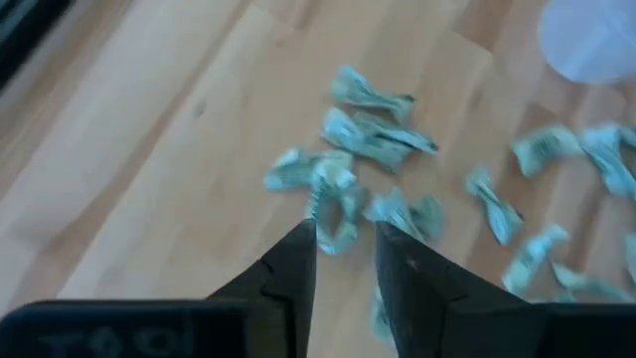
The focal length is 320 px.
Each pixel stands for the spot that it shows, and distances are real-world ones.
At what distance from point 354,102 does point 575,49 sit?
0.208 metres

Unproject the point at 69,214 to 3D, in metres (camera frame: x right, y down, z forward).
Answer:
(-0.152, 0.019, 0.192)

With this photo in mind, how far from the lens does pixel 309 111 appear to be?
226 millimetres

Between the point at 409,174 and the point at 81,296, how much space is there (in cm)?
22.1

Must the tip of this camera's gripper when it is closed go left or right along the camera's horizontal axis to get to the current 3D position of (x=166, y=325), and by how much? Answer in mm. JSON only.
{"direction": "left", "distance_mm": 27}

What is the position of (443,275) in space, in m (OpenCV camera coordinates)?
(0.026, 0.020, 0.068)

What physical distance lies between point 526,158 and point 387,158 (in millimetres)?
112

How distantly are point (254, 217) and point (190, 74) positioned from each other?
4.19 inches

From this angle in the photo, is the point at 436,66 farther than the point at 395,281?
Yes

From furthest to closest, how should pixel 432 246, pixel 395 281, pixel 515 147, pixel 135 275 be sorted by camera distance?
pixel 515 147 → pixel 432 246 → pixel 135 275 → pixel 395 281

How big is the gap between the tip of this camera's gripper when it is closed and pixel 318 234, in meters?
0.094

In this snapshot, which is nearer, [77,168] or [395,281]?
[395,281]

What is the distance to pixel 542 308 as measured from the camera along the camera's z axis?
0.124ft

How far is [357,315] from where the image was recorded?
0.689 ft

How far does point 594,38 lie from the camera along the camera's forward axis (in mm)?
273

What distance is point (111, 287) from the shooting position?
0.190 meters

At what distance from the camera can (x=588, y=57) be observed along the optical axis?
0.272 metres

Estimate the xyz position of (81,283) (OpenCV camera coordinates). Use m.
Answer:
(-0.141, 0.060, 0.188)

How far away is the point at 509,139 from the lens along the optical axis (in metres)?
0.247

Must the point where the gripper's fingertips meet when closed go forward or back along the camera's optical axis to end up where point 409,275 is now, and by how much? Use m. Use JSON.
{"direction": "back", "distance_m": 0.034}

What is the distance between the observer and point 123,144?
203 millimetres

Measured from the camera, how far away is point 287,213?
0.698ft

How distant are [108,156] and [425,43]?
9.41 inches

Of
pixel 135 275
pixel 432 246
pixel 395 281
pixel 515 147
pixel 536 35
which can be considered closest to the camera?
pixel 395 281

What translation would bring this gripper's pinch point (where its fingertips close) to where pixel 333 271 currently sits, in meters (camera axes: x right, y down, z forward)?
(-0.002, 0.040, 0.102)

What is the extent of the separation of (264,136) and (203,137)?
4.0 centimetres
